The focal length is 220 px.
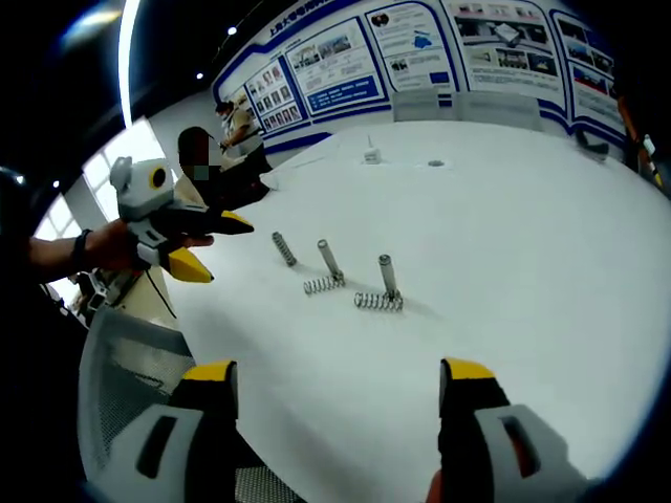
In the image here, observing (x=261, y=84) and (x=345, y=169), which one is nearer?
(x=345, y=169)

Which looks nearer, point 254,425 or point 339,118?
point 254,425

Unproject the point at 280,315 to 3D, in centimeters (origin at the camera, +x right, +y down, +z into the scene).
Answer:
(-7.4, 7.0, 26.4)

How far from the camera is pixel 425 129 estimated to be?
2.365ft

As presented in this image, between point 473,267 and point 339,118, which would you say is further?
point 339,118

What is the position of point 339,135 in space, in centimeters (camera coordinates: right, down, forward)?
(-0.1, -65.4, 103.1)

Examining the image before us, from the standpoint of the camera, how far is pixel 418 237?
11.43 inches

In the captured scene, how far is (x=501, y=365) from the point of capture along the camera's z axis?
0.452 ft

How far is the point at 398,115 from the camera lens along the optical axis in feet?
5.392

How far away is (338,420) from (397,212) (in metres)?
0.307

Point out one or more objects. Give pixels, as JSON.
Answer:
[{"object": "mesh chair", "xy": [114, 388]}]

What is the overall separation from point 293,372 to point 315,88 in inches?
117.56

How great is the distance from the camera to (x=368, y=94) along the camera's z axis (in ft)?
6.167

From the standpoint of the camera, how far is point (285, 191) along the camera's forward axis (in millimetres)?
598

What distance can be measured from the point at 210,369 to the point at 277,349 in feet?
0.482

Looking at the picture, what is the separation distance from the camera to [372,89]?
5.918 feet

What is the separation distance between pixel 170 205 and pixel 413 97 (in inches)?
81.27

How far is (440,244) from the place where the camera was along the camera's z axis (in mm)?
267
